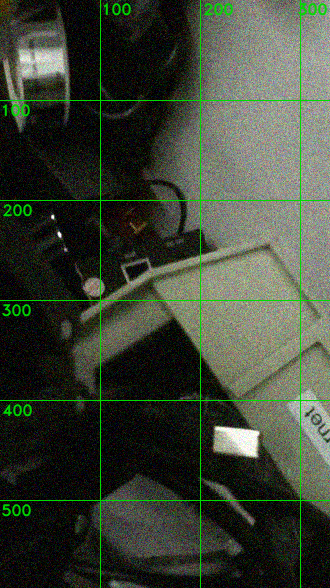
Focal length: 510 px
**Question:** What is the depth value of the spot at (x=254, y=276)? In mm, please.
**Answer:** 199 millimeters.

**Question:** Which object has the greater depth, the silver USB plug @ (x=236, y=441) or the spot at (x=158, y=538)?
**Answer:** The spot at (x=158, y=538).

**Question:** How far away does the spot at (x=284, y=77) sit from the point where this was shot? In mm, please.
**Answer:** 211 millimeters.

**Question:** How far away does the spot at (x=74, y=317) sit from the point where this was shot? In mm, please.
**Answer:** 120 millimeters.

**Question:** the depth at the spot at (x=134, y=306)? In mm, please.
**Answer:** 187 millimeters.

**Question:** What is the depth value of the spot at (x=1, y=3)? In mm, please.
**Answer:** 180 millimeters.

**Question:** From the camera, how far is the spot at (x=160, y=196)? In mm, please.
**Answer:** 319 millimeters.

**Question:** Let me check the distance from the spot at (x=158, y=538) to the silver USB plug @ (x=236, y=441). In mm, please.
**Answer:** 196 millimeters.

